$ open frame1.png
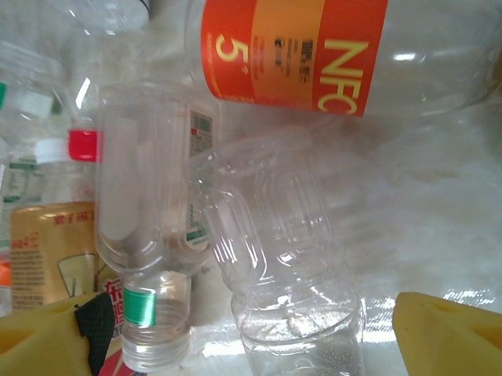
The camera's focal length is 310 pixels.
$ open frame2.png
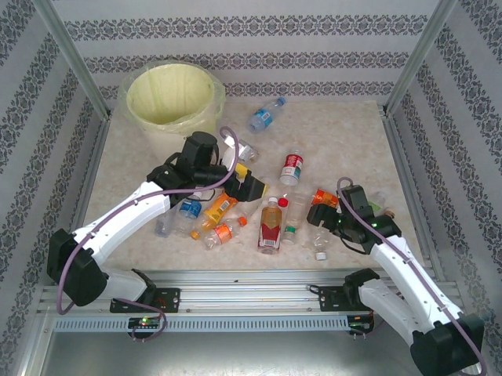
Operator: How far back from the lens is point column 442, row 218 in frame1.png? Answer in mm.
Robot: approx. 159 mm
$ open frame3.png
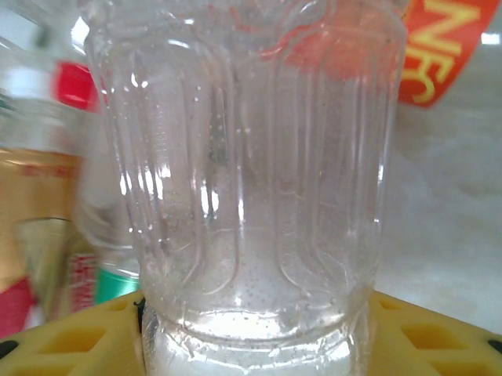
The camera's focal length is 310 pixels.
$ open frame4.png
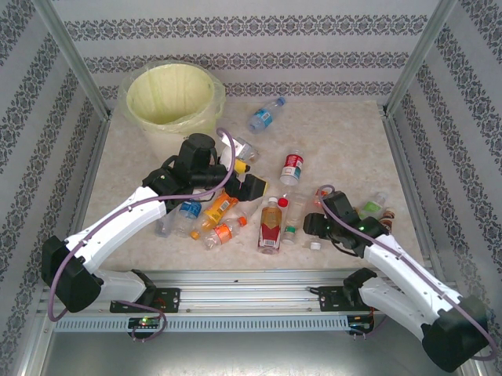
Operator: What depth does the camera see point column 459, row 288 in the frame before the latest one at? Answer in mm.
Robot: approx. 144 mm
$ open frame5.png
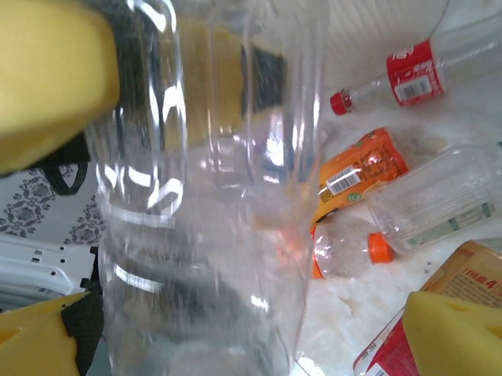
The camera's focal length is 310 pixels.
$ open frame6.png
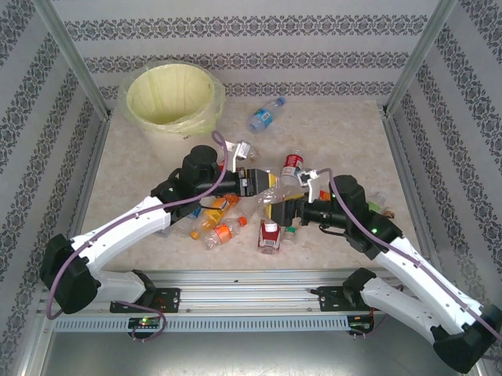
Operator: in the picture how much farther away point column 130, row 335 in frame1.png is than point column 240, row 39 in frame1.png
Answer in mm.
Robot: approx. 46 mm
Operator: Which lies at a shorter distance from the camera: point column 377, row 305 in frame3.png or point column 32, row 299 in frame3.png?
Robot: point column 377, row 305 in frame3.png
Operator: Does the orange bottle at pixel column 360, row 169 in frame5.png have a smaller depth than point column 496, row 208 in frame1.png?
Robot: no
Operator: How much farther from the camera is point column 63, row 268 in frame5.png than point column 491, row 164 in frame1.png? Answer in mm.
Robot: 247 mm
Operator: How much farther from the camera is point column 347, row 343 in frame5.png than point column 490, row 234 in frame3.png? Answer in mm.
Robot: 164 mm
